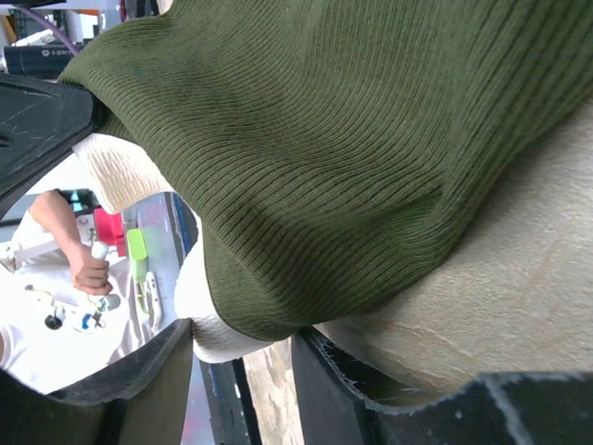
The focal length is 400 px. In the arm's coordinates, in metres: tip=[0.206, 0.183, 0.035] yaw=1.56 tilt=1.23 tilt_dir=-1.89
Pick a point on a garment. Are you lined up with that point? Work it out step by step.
Garment: at (331, 120)
Spot straight below the gripper: (315, 308)
Gap right in the picture ≈ 0.018 m
Gap up in the picture ≈ 0.075 m
Picture right, in the arm's axes = (cos(yaw), sin(yaw)) = (cos(1.56), sin(1.56)) = (0.011, 1.000)
Picture up, in the arm's axes = (-sin(yaw), cos(yaw)) = (-1.000, 0.011)
Move = gap right × picture right + gap up × picture up = 0.018 × (0.011, 1.000) + 0.075 × (-1.000, 0.011) = (-0.075, 0.019) m
Goal = tip + move = (0.206, 0.183) + (-0.075, 0.019) = (0.131, 0.202) m
Length of the move = √((-0.075)² + 0.019²) = 0.077 m
Lined up (within 0.02 m)? 0.077 ≥ 0.02, so no
